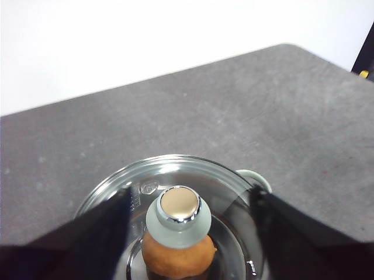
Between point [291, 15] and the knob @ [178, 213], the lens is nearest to the knob @ [178, 213].
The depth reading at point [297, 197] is 20 inches.
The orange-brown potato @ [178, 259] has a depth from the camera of 12 inches.
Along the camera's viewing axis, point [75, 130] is 25 inches out.
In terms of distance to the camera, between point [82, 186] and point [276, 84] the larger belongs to point [276, 84].
